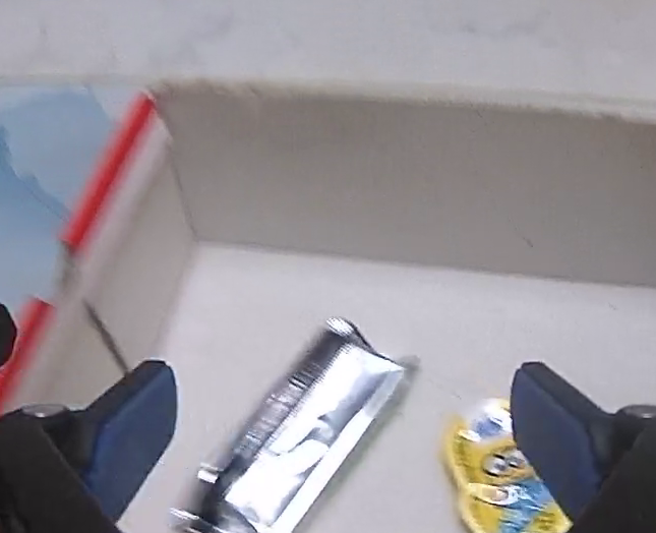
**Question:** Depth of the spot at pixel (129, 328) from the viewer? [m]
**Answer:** 0.347 m.

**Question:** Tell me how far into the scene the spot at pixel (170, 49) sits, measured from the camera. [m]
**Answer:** 0.549 m.

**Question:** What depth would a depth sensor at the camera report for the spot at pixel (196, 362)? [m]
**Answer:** 0.377 m.

